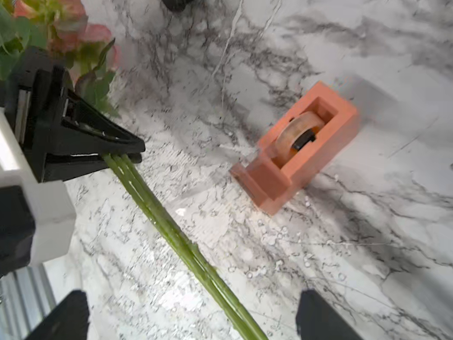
Q1. Cropping steadily from the left border, which object starts losing pixels first: the bouquet at pixel column 48, row 13 or the orange tape dispenser at pixel column 296, row 144?
A1. the bouquet

Q2. If a person has spotted the bouquet at pixel column 48, row 13, is looking rightward in the picture the right advice for finding the orange tape dispenser at pixel column 296, row 144?
A2. yes

Q3. If you crop this photo from the bottom edge upward, is the bouquet at pixel column 48, row 13 the last of the two to be cut away, compared with the orange tape dispenser at pixel column 296, row 144?
A3. yes

Q4. If the photo were a map with north at the top, would the orange tape dispenser at pixel column 296, row 144 be south of the bouquet at pixel column 48, row 13?
A4. yes

